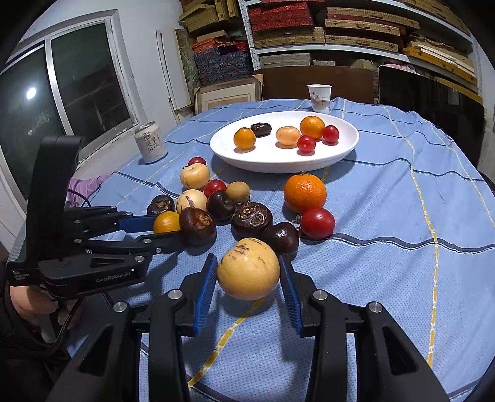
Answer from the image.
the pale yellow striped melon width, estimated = 0.038 m
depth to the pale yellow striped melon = 0.102 m
